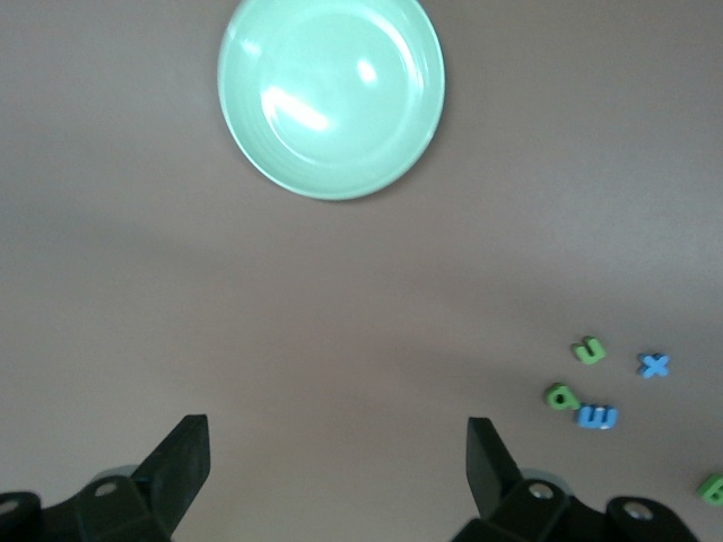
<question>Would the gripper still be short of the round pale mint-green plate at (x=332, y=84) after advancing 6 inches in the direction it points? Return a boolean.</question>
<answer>true</answer>
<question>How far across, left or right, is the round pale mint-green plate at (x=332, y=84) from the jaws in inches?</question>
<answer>left 0.8 inches</answer>
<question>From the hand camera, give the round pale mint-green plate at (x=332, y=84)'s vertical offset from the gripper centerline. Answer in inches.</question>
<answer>up 8.6 inches</answer>
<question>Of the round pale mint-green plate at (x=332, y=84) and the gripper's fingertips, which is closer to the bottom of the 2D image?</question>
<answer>the gripper's fingertips</answer>
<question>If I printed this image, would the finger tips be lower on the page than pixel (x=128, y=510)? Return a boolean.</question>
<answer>false</answer>
